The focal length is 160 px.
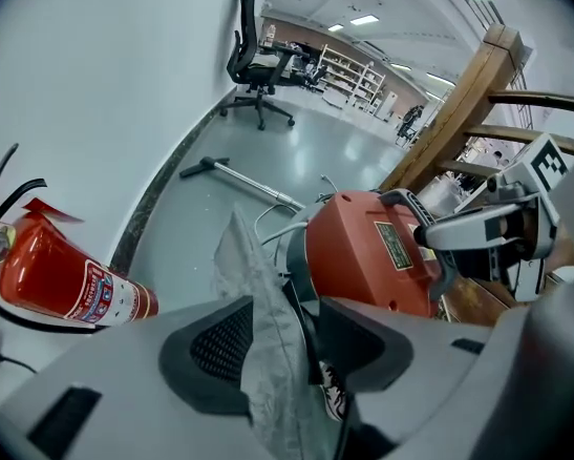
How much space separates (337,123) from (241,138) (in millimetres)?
1675

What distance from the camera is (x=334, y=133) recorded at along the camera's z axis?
160.2 cm

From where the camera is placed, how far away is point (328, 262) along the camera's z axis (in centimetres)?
15.5

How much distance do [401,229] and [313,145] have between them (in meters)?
1.278

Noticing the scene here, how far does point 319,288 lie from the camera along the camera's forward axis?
0.161m

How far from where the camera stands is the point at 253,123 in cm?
115.9

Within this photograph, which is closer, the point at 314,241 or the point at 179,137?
the point at 314,241

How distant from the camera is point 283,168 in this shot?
91.1 centimetres

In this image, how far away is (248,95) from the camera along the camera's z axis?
1231mm

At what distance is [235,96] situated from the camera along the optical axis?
125.3 centimetres

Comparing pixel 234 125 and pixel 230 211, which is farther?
pixel 234 125

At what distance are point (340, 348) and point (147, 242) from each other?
0.649 meters

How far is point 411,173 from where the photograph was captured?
0.703 meters

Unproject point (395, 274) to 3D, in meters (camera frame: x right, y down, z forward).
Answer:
(0.103, 0.043, 0.131)

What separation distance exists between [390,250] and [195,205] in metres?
0.664

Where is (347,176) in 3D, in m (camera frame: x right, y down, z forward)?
(0.455, -0.394, 1.099)

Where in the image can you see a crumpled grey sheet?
(258,309)

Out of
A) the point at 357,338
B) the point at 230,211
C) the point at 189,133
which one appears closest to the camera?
the point at 357,338
